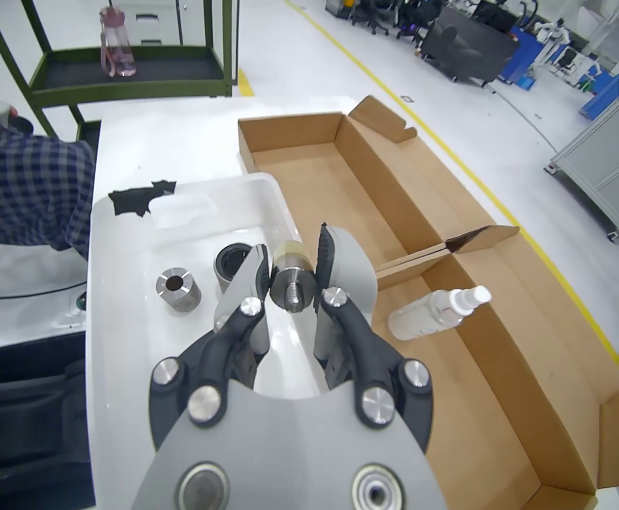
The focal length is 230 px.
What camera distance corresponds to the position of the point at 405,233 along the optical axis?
379mm

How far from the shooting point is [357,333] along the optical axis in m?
0.08

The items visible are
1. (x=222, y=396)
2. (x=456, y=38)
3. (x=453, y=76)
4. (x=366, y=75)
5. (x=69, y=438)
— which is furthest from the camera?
(x=453, y=76)

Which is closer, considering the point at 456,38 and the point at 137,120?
the point at 137,120

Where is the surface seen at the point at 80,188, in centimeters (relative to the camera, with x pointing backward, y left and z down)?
(-38.3, 38.7, -9.1)

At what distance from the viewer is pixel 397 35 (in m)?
3.40

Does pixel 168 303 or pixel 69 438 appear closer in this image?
pixel 168 303

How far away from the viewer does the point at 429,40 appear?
2.85 metres

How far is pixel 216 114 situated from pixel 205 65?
691 mm

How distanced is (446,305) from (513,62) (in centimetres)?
489.9

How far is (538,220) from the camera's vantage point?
161.3 cm

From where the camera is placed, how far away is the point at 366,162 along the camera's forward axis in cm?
42.7

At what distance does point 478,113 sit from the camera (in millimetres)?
2412

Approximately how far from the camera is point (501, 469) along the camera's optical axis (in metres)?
0.24

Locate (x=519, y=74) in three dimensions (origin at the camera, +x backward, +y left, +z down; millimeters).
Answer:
(-3188, -3341, -2557)

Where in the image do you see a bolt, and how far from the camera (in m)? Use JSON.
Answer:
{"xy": [292, 279], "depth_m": 0.112}

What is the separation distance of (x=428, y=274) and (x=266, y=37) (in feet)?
9.93

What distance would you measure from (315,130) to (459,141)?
2112 millimetres
